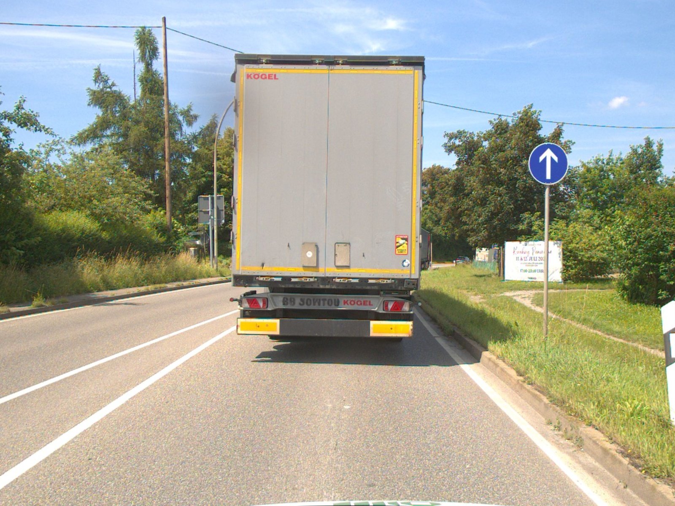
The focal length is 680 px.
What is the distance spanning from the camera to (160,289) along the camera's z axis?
77.1 feet

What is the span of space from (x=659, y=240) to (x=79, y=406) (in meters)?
16.6

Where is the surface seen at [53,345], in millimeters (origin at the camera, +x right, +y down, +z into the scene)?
(-4408, 1361, 10663)

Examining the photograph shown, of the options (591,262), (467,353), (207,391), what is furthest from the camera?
(591,262)

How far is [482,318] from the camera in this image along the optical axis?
495 inches

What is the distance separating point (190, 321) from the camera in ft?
47.5

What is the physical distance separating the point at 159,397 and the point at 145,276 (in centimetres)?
1953

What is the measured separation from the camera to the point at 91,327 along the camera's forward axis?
1320cm

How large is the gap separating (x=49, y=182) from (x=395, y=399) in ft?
58.6

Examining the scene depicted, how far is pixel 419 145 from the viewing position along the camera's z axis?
906cm

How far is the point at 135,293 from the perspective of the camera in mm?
21331

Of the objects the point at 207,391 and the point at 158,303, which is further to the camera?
the point at 158,303

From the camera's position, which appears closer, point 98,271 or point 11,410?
point 11,410

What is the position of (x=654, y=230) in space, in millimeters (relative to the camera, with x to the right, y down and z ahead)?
(8845, -609, 18866)

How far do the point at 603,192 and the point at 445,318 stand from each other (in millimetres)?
57147

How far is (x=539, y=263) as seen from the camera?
30849mm

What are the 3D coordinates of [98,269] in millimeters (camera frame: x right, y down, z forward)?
(-7813, 521, 22435)

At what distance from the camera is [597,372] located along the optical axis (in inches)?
287

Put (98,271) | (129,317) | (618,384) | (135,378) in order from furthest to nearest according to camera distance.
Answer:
(98,271) > (129,317) > (135,378) > (618,384)

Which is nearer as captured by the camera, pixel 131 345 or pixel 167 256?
pixel 131 345

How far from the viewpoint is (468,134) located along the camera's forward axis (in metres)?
43.7

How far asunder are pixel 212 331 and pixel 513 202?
2526 centimetres

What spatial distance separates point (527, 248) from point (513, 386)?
81.2 ft
